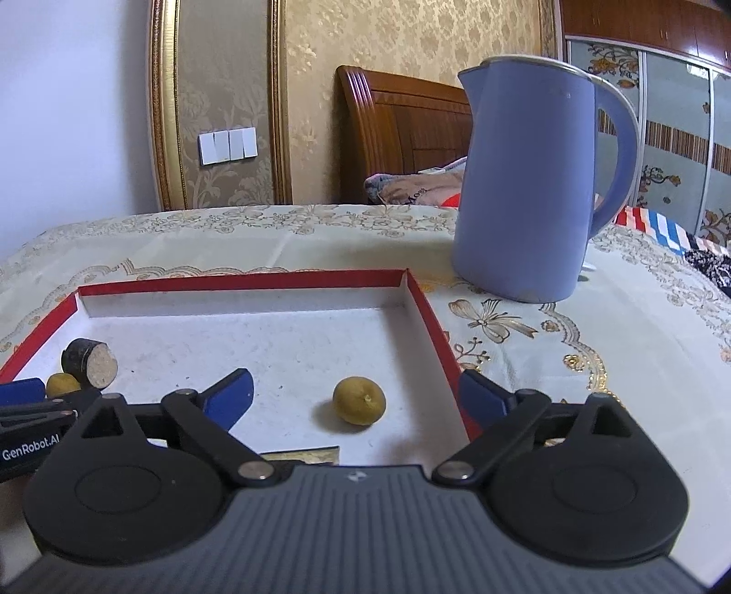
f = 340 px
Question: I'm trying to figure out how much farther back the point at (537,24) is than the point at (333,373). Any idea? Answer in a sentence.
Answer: From the camera, the point at (537,24) is more distant than the point at (333,373) by 154.7 cm.

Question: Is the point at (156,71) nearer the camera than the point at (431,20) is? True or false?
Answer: true

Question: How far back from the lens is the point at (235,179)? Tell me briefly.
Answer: The point at (235,179) is at a depth of 93.6 cm.

